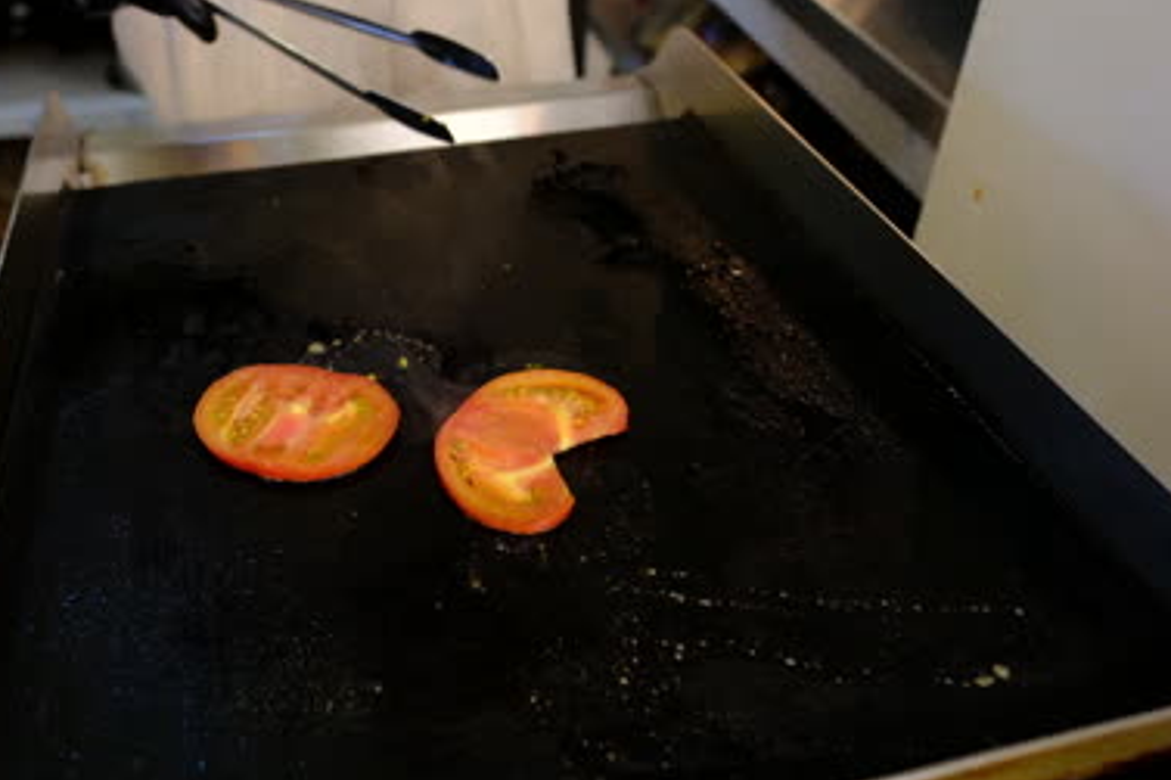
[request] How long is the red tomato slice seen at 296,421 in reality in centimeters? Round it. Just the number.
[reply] 8
